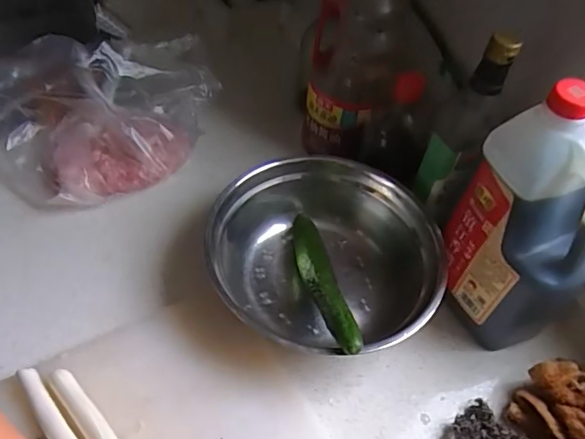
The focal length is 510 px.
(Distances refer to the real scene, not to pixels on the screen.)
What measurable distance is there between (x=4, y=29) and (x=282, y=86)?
2.154 feet

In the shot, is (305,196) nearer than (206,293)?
No

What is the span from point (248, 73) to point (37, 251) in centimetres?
83.8

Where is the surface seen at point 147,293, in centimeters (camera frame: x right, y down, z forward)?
(-17.5, 8.7, 59.0)

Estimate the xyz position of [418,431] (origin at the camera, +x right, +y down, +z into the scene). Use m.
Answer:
(0.125, 0.213, 0.524)

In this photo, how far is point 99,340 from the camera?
53.9cm

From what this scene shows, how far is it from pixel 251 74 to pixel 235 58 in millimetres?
57

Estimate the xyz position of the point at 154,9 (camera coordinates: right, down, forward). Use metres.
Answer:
(-0.358, -0.541, 1.274)

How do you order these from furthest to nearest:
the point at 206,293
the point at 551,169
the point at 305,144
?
1. the point at 305,144
2. the point at 206,293
3. the point at 551,169

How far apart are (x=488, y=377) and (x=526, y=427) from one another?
6.1cm

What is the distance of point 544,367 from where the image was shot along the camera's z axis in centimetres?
52.4

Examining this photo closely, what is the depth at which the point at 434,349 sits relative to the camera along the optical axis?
58.3 cm

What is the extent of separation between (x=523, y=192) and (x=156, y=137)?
468mm

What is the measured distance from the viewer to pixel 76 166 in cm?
65.3

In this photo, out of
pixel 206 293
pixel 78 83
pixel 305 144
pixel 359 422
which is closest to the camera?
pixel 359 422

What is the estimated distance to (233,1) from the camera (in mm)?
1202

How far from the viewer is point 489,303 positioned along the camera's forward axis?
21.56 inches

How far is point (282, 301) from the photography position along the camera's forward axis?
1.983 ft

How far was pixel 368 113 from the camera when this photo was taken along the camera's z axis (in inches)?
26.54

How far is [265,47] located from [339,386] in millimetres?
888

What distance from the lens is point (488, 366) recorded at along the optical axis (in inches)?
22.71

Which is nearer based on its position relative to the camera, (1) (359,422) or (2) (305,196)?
(1) (359,422)

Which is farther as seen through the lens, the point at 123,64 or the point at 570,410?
the point at 123,64
